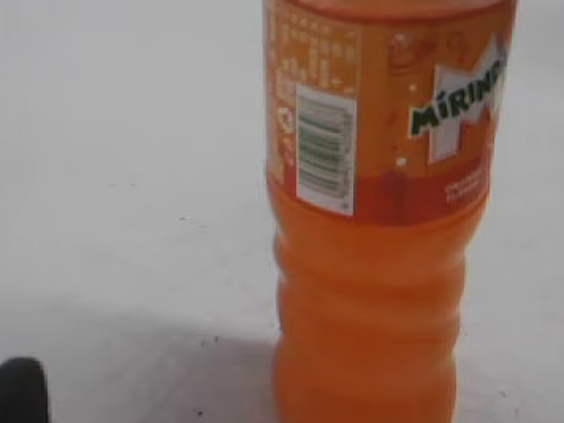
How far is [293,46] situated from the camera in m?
0.172

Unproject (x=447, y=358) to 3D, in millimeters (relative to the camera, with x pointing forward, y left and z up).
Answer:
(235, -50, -44)

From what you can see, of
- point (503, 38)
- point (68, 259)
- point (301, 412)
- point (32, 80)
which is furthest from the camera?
point (32, 80)

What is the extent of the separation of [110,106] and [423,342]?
11.33 inches

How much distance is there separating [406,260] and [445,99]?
4.7 centimetres

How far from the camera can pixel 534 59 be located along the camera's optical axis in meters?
0.494

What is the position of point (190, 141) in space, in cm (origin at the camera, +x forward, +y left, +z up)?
(42.2, 4.9, 3.8)

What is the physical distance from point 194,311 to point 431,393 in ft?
0.388

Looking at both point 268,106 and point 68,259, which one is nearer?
point 268,106

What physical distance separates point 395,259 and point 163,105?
0.284 m

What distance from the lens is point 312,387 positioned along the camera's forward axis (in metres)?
0.236

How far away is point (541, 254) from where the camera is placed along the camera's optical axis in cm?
34.6

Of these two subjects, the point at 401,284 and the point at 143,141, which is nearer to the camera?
the point at 401,284

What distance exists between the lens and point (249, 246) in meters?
0.353

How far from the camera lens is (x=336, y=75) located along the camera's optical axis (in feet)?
0.551

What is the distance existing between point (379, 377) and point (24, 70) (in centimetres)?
35.2

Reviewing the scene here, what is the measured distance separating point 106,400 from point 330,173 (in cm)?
14.9

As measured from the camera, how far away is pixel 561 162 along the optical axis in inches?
15.85

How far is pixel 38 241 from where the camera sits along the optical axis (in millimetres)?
358

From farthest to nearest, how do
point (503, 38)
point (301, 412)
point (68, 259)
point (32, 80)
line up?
point (32, 80), point (68, 259), point (301, 412), point (503, 38)

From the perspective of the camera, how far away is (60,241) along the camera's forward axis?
35.8cm

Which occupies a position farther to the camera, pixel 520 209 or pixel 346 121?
pixel 520 209

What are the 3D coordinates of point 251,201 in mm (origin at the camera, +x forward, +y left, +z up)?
(379, 15, 5)
